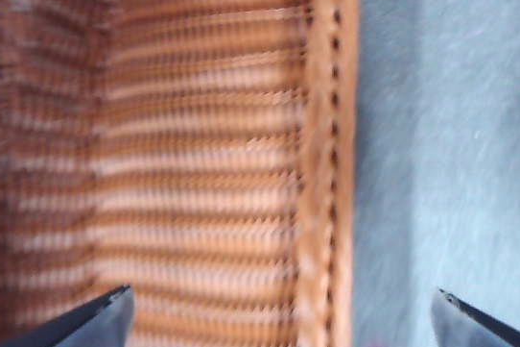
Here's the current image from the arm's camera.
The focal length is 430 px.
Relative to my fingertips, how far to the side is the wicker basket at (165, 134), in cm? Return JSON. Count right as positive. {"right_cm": -7.3}
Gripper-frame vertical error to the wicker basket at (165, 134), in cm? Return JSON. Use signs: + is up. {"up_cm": 2.4}
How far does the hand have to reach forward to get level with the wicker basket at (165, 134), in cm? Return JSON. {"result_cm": 13.8}
